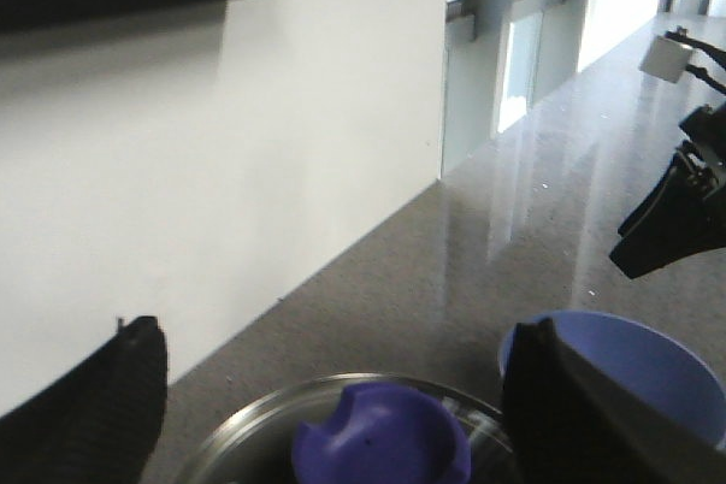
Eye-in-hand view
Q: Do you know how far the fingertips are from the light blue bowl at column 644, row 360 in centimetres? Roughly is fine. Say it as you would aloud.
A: Forty-two centimetres.
